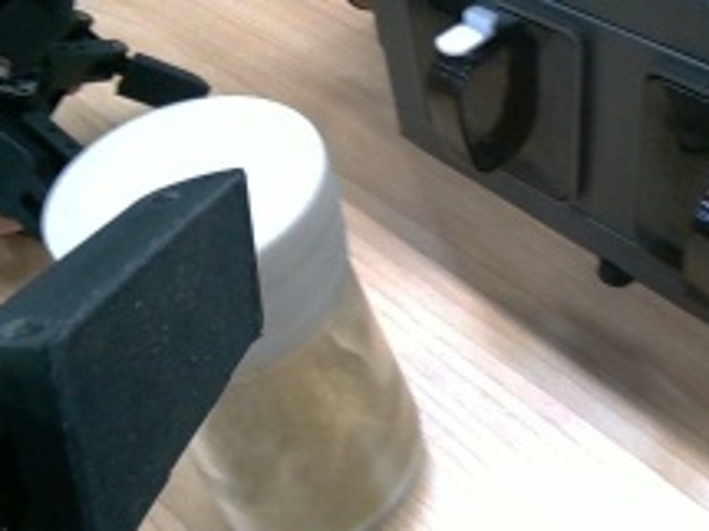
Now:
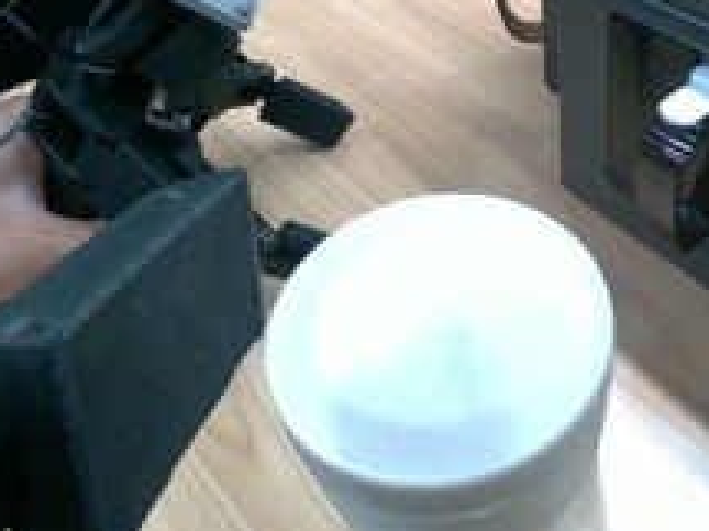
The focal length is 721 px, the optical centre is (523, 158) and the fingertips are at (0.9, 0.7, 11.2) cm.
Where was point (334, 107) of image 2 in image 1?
[190, 79]
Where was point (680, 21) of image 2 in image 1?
out of view
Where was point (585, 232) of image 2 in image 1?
[421, 174]
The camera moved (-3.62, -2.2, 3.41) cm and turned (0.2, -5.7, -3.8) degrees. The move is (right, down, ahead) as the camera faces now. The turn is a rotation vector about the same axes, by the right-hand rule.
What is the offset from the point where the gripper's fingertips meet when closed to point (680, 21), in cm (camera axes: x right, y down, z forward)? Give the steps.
In image 1: out of view, so can't triangulate
Estimated depth ≈ 19.5 cm
Right of the camera = (x − centre x) × depth / focal length = (680 − 523) × 19.5 / 721 = 4.2 cm
Down from the camera = (y − centre y) × depth / focal length = (21 − 158) × 19.5 / 721 = -3.7 cm
Offset = (right, down, depth) − fingertips = (4.2, -3.7, 19.5) − (0.9, 0.7, 11.2) = (3.3, -4.4, 8.3) cm
Would the fingertips close on that exact spot? no
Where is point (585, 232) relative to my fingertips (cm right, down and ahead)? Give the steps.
In image 1: (421, 174)
Lens distortion: small
Corrected for the turn = (421, 174) rotated by (-0.2, 5.7, 3.8) degrees = (492, 172)
Shift in x = 492 − 585 = -93 px
Pixels from centre = 492 − 523 = -31 px
Depth = (focal length × move right − pixels from centre × move ahead) / shift = (721 × (-3.62) − (-31) × 3.41) / (-93) = (-2610.02 − (-105.71)) / (-93) = -2504.31 / (-93) = 26.9 cm
Right of the camera = (x − centre x) × depth / focal length = (585 − 523) × 26.9 / 721 = 2.3 cm
Down from the camera = (y − centre y) × depth / focal length = (232 − 158) × 26.9 / 721 = 2.8 cm
Offset = (right, down, depth) − fingertips = (2.3, 2.8, 26.9) − (0.9, 0.7, 11.2) = (1.4, 2.1, 15.7) cm
Would the fingertips close on that exact spot? no
